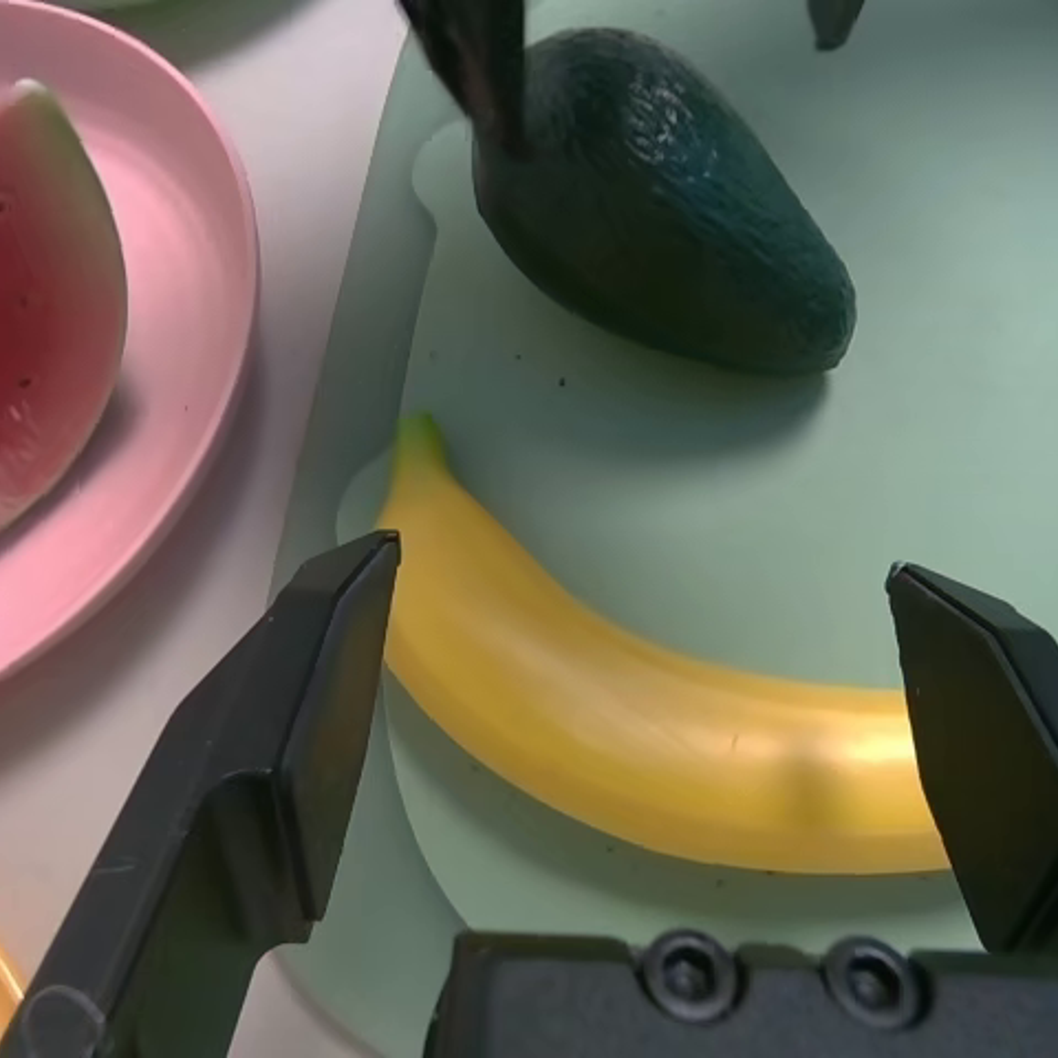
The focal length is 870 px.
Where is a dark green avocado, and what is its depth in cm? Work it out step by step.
Pixel: (629, 192)
Edge pixels: (511, 260), (728, 105)
Apparent span = √((728 − 511)² + (260 − 105)²) = 267 px
Physical span ≈ 5.7 cm
Depth = focal length × physical span / apparent span = 870 × 5.7 / 267 = 18.6 cm
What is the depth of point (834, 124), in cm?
23.1
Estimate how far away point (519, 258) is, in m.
0.20
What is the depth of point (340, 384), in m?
0.22
